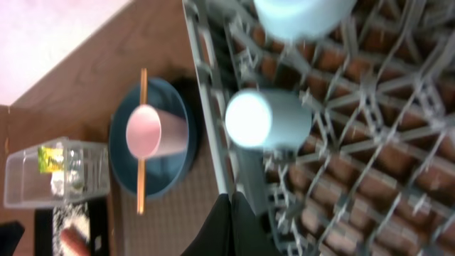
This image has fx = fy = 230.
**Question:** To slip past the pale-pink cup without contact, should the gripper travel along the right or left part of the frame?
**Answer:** right

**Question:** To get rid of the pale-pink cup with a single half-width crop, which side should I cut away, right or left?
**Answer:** left

